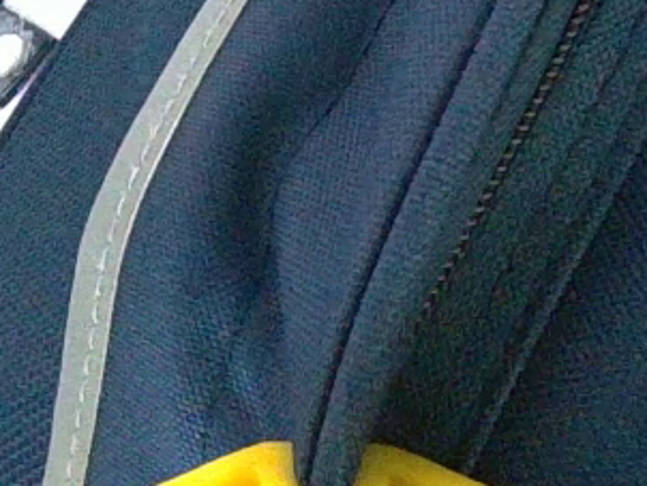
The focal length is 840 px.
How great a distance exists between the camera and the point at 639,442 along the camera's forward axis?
8.6cm

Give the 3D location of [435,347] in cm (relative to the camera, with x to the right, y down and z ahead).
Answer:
(1.2, 1.1, 9.0)

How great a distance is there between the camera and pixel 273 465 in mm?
85

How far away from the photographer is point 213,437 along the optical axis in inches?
4.03

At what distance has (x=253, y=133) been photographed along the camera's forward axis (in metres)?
0.114

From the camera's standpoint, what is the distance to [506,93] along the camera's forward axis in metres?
0.087

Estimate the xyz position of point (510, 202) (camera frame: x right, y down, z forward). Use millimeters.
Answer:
(20, -4, 90)

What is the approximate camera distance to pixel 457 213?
0.085 m

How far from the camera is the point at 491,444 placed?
93 mm

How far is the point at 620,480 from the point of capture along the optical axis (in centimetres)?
8.6

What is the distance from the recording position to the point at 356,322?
0.272ft

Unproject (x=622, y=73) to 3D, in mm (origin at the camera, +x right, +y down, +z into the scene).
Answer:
(34, -19, 94)
